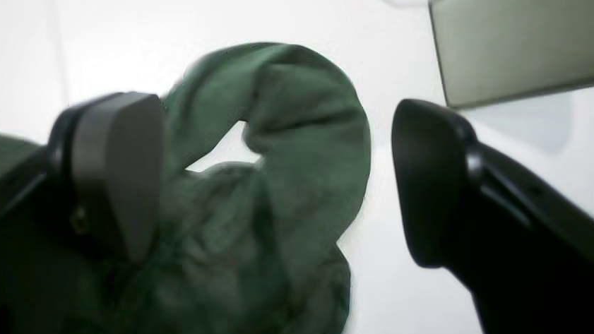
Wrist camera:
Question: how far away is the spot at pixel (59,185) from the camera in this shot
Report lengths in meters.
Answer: 0.069

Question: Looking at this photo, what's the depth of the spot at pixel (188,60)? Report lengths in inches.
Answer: 11.8

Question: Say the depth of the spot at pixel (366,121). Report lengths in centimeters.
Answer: 35.5

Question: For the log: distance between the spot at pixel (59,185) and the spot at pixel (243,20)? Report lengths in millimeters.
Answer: 279

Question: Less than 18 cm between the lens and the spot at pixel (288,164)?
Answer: no

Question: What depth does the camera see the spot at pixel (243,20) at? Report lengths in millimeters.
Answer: 319

